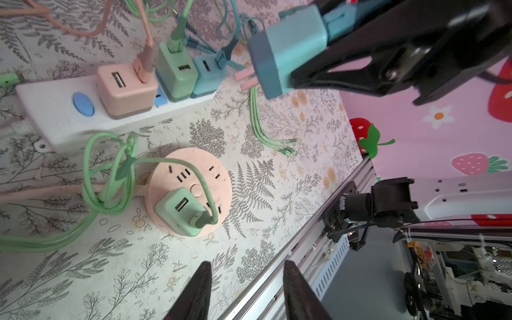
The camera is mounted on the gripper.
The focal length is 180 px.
If the photo were mistakenly rotated 180 degrees and then flipped top-to-bottom, which side of centre would the white power strip seen at [64, 128] be on, left or right?
A. left
B. right
B

A horizontal line sweeps up the photo from the bottom edge. Which of the plug seen at [180, 210] or the white power strip seen at [64, 128] does it touch first?
A. the plug
B. the white power strip
A

Which direction, right or left, do you sweep the white power strip seen at [64, 128] to get it farther from the gripper, as the camera sees it?
A. left
B. right
A

